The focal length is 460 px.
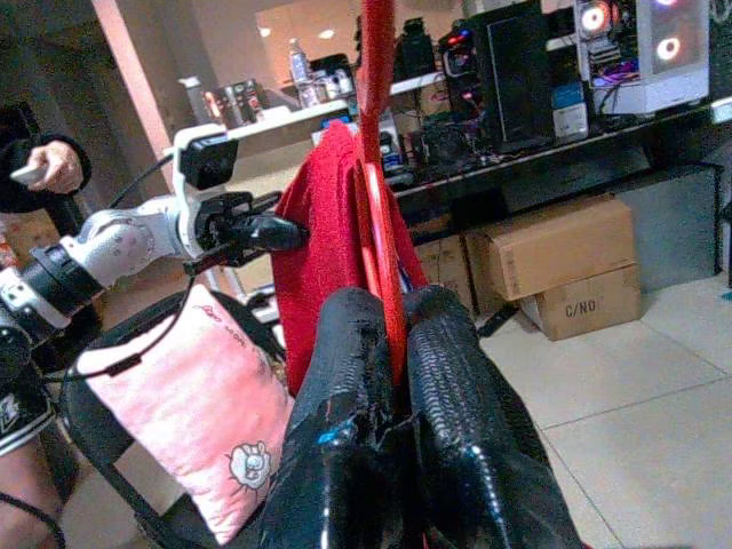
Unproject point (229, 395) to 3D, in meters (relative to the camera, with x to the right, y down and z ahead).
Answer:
(-0.246, 0.221, 0.816)

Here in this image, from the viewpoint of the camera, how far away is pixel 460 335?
7.3cm

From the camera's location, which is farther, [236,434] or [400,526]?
[236,434]

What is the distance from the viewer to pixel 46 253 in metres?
0.37

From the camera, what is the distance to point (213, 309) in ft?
2.94

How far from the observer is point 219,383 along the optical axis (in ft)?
2.67

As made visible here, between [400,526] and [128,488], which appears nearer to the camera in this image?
[400,526]

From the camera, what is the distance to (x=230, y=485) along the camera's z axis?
782 millimetres

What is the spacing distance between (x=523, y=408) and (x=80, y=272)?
397 millimetres

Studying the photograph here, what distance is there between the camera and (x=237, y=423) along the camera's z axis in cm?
80.8

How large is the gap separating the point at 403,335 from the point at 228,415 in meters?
0.81

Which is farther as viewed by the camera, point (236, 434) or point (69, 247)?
point (236, 434)

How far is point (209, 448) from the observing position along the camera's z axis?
30.59 inches

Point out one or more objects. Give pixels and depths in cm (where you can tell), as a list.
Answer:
- hanger [370, 135]
- pink cushion [173, 424]: 76.7 cm

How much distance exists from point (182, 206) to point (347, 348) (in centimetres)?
36.6

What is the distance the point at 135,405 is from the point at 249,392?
187 millimetres

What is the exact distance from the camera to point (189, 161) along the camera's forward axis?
38.1cm

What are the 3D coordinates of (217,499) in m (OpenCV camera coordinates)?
(-0.253, 0.384, 0.773)
